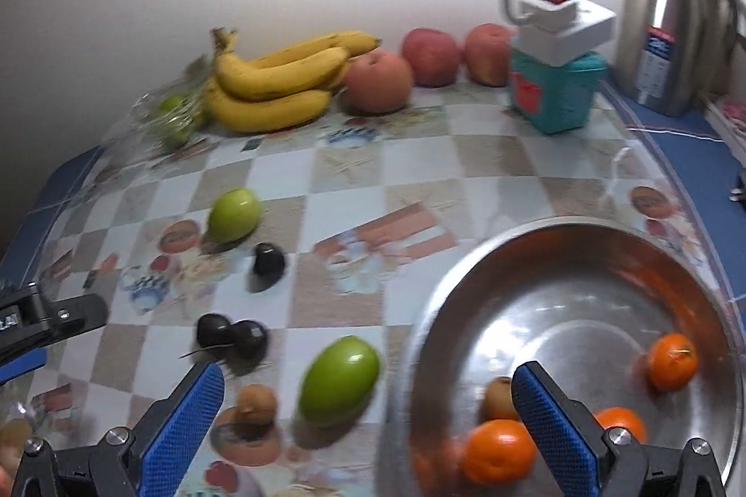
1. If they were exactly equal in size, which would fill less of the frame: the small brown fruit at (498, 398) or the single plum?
the single plum
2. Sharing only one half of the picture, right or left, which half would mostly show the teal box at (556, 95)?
right
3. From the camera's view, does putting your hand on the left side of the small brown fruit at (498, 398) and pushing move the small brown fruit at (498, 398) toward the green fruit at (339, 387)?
no
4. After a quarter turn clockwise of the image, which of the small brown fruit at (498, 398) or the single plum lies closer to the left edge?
the small brown fruit
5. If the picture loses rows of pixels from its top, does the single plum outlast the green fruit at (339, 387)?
no
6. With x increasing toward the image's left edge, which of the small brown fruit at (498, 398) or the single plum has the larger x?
the single plum
